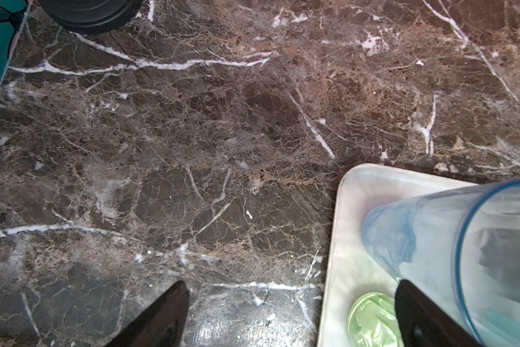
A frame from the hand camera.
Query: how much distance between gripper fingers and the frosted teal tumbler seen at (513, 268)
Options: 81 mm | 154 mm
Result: 154 mm
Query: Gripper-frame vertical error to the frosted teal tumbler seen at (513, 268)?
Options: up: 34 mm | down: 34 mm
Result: down: 34 mm
